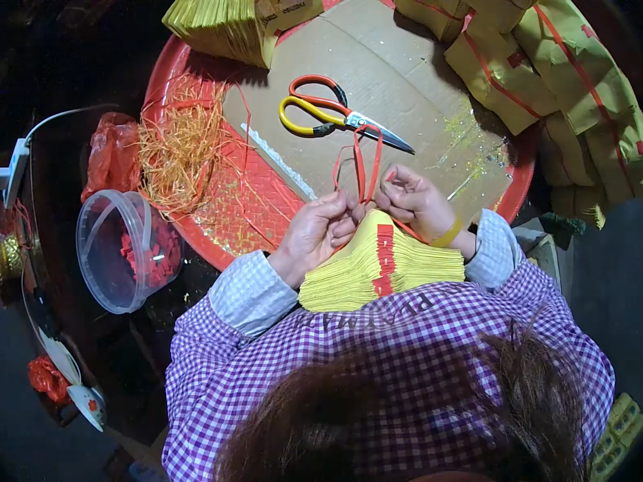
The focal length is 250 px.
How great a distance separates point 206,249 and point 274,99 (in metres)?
0.29

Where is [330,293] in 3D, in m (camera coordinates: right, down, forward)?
(0.010, 0.057, 0.268)

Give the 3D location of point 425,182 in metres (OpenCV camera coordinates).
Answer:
(0.129, -0.072, 0.280)

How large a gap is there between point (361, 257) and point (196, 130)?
0.36 meters

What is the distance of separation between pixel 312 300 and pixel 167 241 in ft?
1.12

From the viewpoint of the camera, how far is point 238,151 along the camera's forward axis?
38.6 cm

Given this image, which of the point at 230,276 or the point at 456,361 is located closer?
the point at 456,361

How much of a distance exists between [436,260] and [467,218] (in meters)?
0.17

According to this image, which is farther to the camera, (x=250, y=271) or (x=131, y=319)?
(x=131, y=319)

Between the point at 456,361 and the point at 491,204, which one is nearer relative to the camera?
the point at 456,361

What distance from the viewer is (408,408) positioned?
0.13m

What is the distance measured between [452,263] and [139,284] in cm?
42.9

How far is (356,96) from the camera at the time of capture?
0.35 metres

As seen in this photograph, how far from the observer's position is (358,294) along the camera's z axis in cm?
26.5

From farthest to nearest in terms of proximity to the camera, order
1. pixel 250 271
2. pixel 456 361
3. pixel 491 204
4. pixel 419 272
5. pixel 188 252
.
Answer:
pixel 188 252
pixel 491 204
pixel 250 271
pixel 419 272
pixel 456 361

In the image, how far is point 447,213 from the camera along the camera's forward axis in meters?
0.26

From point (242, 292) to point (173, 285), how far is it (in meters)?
0.27

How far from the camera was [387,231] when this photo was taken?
0.831ft

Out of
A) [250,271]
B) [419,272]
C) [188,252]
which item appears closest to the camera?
[419,272]

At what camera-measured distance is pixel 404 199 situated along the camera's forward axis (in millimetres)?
283

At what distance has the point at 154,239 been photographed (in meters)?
0.44

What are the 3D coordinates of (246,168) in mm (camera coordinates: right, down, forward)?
(-126, -123, 392)

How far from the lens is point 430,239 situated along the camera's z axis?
0.28 metres
